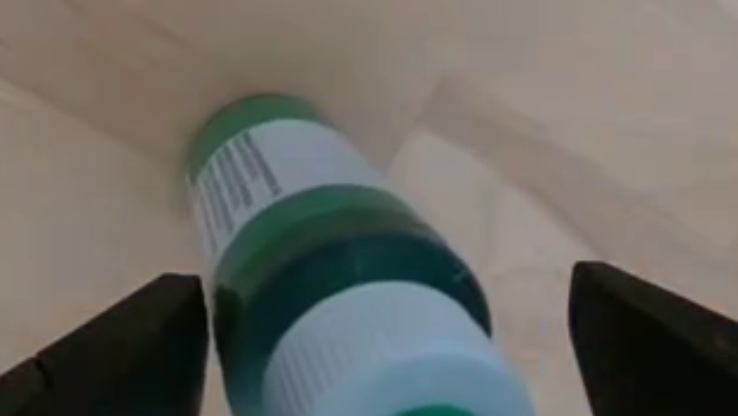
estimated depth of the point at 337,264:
9.2 cm
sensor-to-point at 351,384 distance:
7.7 cm
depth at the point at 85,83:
14.1 cm
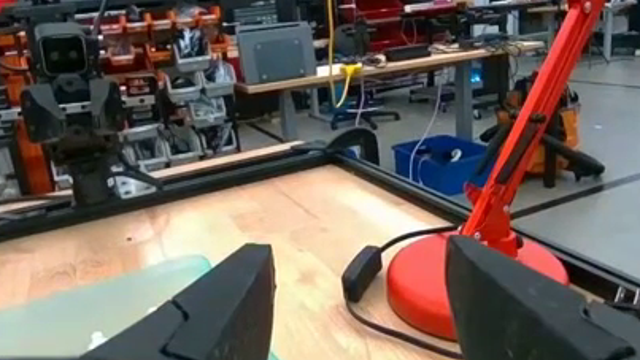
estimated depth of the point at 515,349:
7.7 cm
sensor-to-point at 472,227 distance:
40.6 cm
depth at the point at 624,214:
213.2 cm
